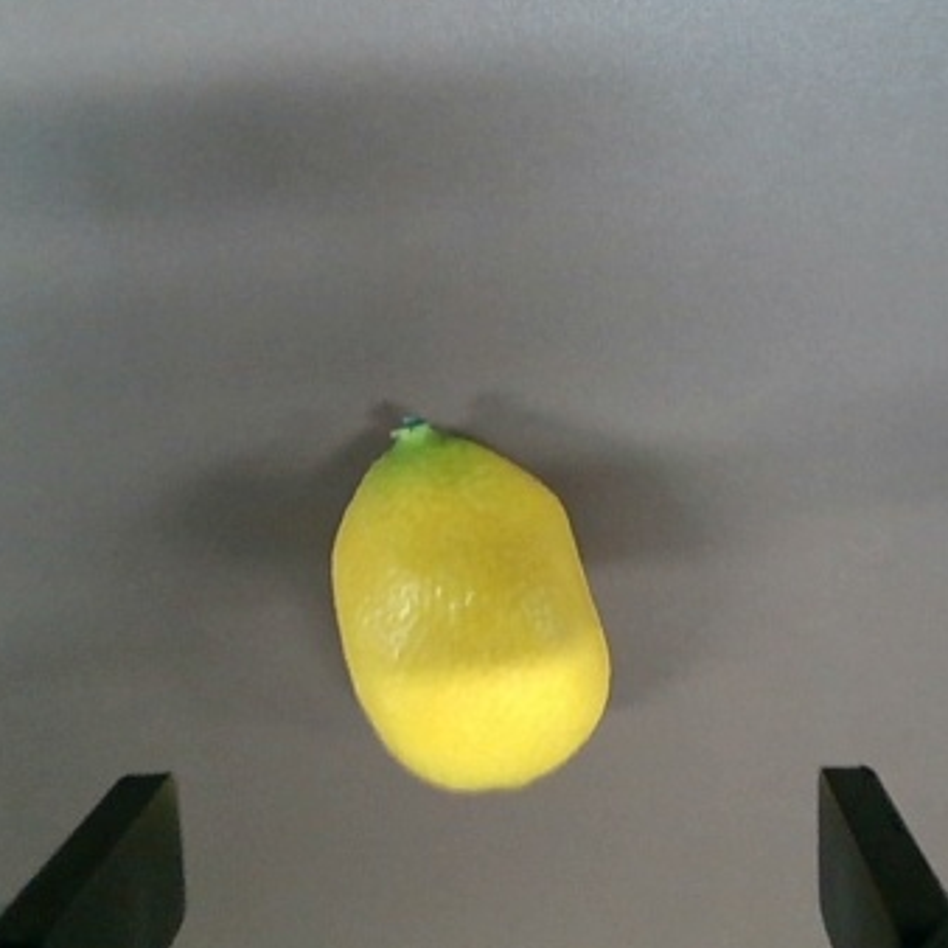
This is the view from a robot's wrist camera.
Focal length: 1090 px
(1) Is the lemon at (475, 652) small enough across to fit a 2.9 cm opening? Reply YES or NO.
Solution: NO.
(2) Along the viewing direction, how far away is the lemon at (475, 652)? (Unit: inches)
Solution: 9.2 in.
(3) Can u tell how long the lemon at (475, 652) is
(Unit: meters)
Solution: 0.089 m.
